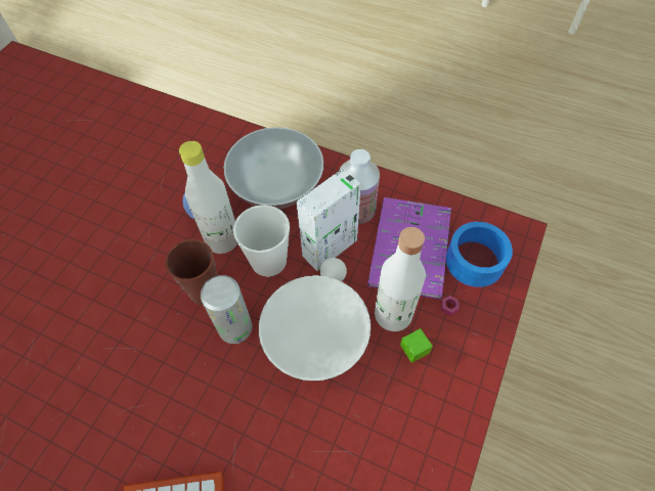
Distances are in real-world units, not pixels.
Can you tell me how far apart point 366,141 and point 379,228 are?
40.88 inches

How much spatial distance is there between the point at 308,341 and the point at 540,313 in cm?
97.7

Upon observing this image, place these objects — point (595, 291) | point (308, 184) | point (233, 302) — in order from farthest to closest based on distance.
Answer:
point (595, 291) > point (308, 184) > point (233, 302)

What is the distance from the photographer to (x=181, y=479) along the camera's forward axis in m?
0.695

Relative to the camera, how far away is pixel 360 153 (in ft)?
2.667

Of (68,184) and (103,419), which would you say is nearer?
(103,419)

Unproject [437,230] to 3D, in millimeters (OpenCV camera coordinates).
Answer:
(188, -25, 892)

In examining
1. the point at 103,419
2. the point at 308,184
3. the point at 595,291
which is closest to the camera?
the point at 103,419

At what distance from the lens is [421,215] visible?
908 mm

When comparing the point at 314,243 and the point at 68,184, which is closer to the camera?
the point at 314,243

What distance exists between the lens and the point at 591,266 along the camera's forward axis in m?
1.603

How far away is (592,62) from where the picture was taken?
206.9 cm

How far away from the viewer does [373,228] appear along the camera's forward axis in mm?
910

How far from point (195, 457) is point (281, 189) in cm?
46.8

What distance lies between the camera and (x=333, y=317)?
2.692 ft

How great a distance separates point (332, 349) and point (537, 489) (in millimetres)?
839

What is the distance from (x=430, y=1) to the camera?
2282 millimetres

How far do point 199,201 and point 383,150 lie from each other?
118.5 cm

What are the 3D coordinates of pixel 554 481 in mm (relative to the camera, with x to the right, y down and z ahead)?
(564, 587, 1296)

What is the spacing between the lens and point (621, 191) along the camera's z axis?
1746mm

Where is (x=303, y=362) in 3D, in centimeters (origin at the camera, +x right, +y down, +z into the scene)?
(-3.6, 17.6, 78.2)

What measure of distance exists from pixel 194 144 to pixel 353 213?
0.848 ft

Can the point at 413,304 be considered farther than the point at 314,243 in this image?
No
